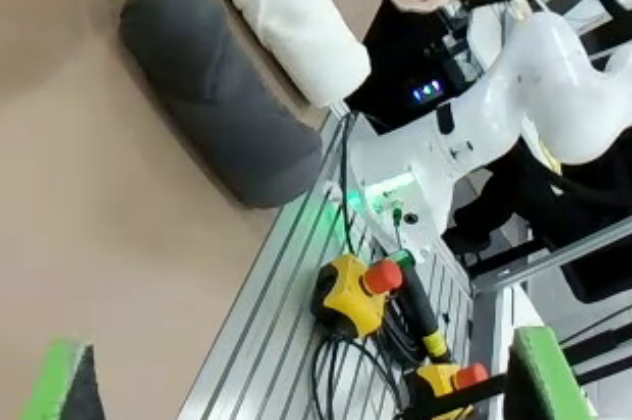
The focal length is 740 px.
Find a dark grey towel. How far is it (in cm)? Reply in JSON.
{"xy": [264, 155], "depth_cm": 57.0}
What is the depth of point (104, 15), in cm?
57.0
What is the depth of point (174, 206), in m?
0.539
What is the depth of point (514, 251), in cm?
277.2
